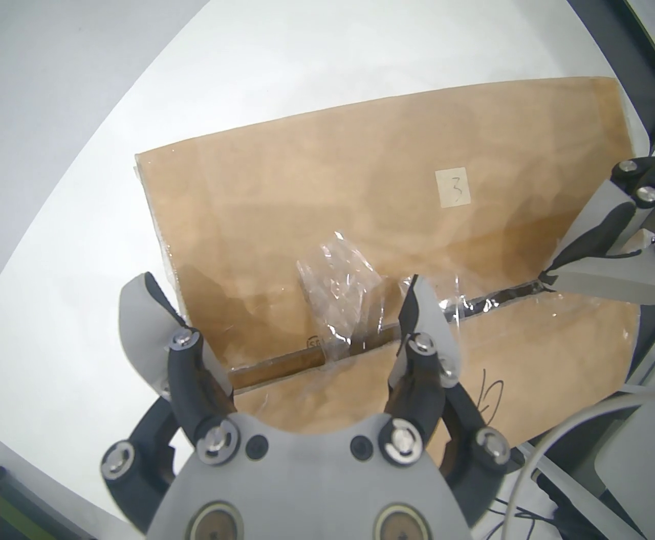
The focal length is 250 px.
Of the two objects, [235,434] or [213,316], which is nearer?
[235,434]

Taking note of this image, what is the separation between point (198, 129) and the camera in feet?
0.85

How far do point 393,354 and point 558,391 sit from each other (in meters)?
0.14

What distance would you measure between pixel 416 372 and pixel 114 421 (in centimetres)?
37.4

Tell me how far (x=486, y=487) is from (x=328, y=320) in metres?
0.08

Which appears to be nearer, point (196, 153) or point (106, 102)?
point (196, 153)

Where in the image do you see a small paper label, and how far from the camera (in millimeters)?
(453, 187), 128 millimeters

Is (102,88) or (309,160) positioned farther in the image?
(102,88)

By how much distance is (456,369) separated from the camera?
3.12 inches

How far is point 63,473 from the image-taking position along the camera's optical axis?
0.938ft

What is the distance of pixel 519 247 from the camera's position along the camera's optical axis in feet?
0.45

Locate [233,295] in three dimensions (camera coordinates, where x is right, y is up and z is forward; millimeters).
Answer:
(-39, -11, 119)

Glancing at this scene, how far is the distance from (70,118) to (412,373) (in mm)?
406

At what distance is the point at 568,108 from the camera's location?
13.3cm

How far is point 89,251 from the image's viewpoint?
0.857ft

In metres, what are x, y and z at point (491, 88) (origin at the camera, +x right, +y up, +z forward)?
(0.099, 0.103, 0.126)

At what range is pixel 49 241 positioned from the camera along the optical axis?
25.2 centimetres

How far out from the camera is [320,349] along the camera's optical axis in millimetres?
127
